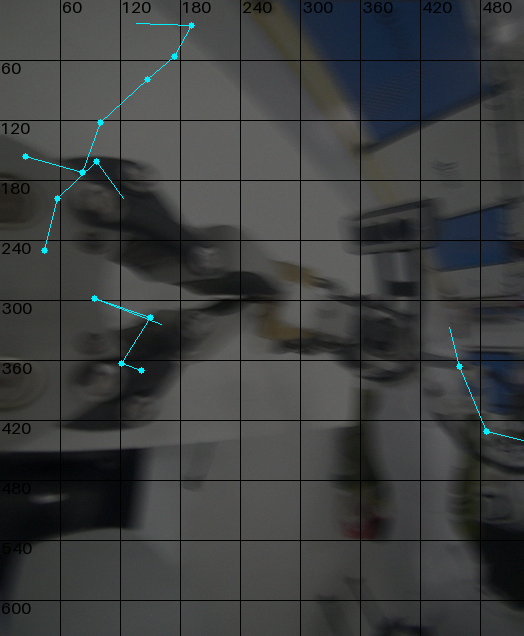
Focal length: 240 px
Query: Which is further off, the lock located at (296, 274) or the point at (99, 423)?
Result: The lock located at (296, 274), it's more distant.
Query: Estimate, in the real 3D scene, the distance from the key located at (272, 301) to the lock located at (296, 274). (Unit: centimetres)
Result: Estimated: 2.4 centimeters.
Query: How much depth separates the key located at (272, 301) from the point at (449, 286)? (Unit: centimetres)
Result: Roughly 401.1 centimeters.
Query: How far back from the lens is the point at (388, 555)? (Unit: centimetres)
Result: 28.0 centimeters.
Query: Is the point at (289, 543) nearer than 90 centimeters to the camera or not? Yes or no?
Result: no
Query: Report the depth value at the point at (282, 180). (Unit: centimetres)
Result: Somewhere near 47.3 centimeters.
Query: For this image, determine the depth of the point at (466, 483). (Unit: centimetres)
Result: Estimated at 112.2 centimeters.
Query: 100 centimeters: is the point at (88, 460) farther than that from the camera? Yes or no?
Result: no
